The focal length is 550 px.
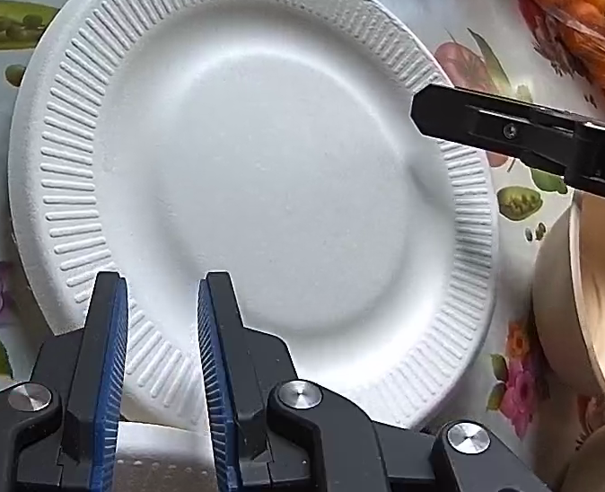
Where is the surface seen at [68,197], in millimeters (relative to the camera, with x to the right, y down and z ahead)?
(-57, -11, 127)

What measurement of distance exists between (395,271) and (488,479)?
0.14 metres

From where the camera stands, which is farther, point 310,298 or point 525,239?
point 525,239

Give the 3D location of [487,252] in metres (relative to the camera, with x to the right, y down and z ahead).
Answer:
(0.074, 0.005, 0.211)

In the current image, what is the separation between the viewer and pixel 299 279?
6.89 inches

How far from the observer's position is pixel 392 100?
0.699 feet

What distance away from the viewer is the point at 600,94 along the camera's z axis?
42.1 cm

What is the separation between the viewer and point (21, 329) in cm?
12.5

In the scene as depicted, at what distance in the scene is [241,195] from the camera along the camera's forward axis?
168 mm

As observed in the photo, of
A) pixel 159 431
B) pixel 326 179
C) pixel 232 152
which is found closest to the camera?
pixel 159 431

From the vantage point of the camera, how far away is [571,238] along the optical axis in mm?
224

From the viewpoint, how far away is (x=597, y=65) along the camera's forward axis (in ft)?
1.30

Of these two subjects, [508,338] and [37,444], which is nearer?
[37,444]

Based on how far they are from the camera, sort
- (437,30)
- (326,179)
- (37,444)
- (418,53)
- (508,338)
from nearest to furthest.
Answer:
(37,444)
(326,179)
(418,53)
(508,338)
(437,30)

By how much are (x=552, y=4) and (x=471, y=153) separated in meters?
0.24

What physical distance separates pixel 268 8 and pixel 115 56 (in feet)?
0.22

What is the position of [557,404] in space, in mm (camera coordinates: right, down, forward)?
(141, 88, 268)

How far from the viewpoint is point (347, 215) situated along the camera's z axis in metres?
0.19

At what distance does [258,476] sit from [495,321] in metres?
0.20

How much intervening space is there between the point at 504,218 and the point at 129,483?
0.21 metres

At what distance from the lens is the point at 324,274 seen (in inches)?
7.13

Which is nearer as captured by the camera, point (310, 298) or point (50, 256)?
point (50, 256)

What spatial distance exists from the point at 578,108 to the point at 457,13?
0.496ft
